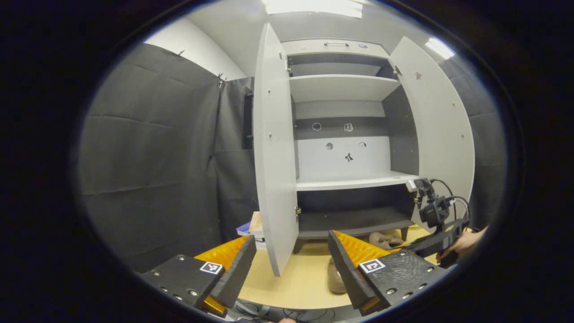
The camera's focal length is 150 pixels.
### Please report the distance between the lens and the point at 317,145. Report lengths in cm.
Roughly 73.4 cm from the viewpoint.

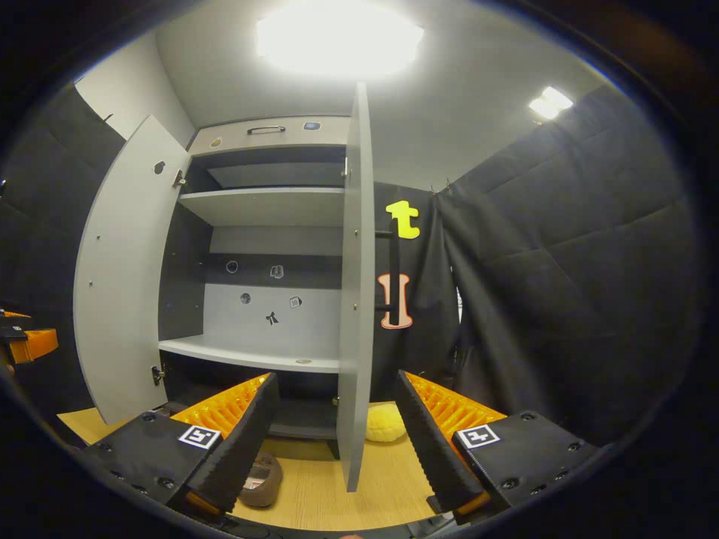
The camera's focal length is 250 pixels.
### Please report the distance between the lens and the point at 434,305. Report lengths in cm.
Roughly 116.4 cm from the viewpoint.

